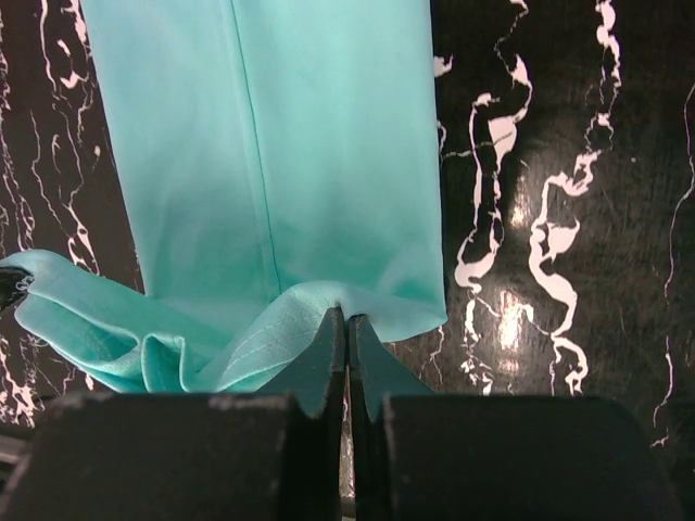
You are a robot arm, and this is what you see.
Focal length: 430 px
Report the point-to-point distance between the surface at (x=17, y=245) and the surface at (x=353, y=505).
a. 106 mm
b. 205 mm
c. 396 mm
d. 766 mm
c.
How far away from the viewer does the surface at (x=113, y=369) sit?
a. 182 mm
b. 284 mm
a.
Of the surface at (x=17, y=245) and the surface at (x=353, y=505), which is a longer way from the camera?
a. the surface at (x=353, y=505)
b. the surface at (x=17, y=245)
b.
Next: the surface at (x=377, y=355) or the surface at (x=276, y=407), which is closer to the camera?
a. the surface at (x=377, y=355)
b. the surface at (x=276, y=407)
b.
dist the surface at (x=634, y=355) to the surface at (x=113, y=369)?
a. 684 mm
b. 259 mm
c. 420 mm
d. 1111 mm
b.
